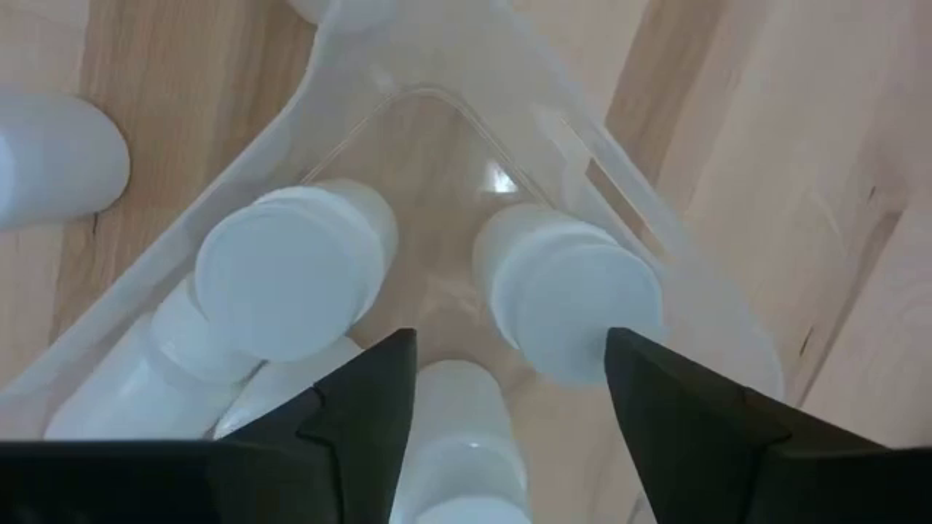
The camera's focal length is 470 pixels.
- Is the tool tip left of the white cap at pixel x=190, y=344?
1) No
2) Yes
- 1
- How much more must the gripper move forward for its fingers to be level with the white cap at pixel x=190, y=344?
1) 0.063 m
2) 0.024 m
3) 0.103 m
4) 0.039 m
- 2
